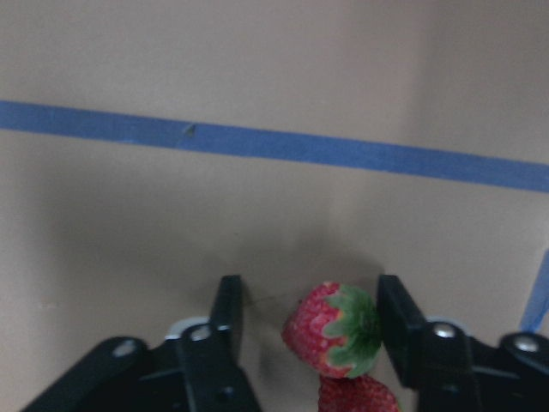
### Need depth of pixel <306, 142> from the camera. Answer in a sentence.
Looking through the camera, pixel <306, 142> is about 5.4 inches away.

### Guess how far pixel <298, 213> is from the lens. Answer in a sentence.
From where the picture was taken, pixel <298, 213> is about 5.7 inches away.

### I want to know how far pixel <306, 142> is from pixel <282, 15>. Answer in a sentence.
The real-world distance between pixel <306, 142> and pixel <282, 15> is approximately 1.6 inches.

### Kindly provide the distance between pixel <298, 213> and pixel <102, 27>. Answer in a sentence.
The distance of pixel <298, 213> from pixel <102, 27> is about 3.5 inches.

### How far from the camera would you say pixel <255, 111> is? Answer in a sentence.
The depth of pixel <255, 111> is 5.3 inches.

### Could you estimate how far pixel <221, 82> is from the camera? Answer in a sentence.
Looking through the camera, pixel <221, 82> is about 5.2 inches away.

